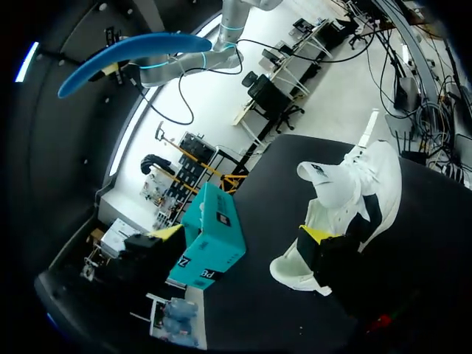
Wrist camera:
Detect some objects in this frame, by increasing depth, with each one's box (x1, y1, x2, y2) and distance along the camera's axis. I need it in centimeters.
teal box: [170, 183, 246, 289], 39.9 cm
black office chair: [243, 72, 305, 133], 234.4 cm
black computer monitor: [263, 49, 280, 65], 248.6 cm
white desk: [232, 21, 333, 145], 275.3 cm
orange pallet jack: [153, 122, 247, 194], 279.4 cm

